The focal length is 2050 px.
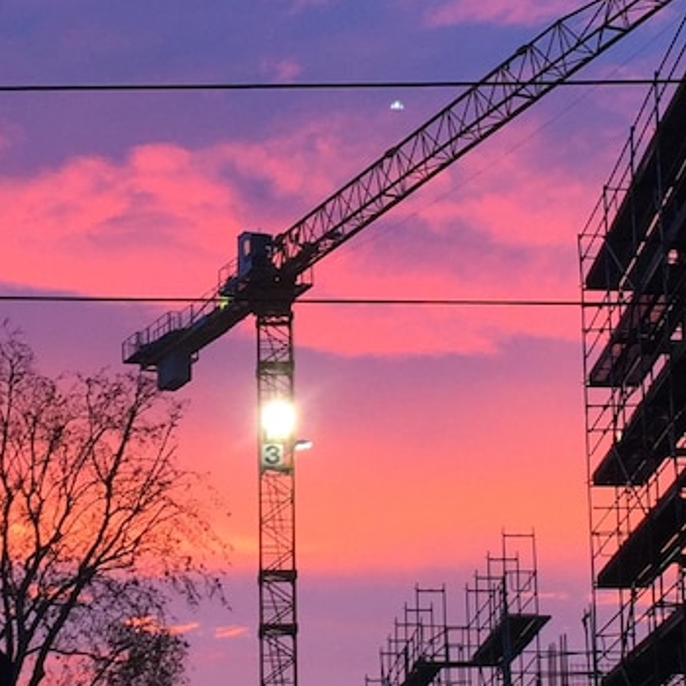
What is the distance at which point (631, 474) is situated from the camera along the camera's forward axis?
44.6 metres

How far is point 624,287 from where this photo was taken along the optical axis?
1774 inches

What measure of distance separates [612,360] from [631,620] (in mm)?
6332

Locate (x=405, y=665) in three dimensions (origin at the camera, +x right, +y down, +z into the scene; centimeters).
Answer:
(242, 1240, 7929)

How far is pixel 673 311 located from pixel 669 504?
3.67m

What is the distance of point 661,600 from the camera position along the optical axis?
134 ft

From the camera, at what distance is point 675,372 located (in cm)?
3848

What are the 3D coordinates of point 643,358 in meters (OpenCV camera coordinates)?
(6.23, 0.32, 42.51)

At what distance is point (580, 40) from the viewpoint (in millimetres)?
79196

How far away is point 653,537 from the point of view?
40.8 m

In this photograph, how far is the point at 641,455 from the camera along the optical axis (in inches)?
1697

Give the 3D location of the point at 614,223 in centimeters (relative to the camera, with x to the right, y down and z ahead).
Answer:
(595, -263, 4492)

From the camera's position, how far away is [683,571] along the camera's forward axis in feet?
126

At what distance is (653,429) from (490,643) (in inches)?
1145

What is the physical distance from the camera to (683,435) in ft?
134

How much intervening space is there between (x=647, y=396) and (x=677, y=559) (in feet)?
11.4

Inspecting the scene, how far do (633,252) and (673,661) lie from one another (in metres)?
8.61

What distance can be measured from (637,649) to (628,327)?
7532 millimetres
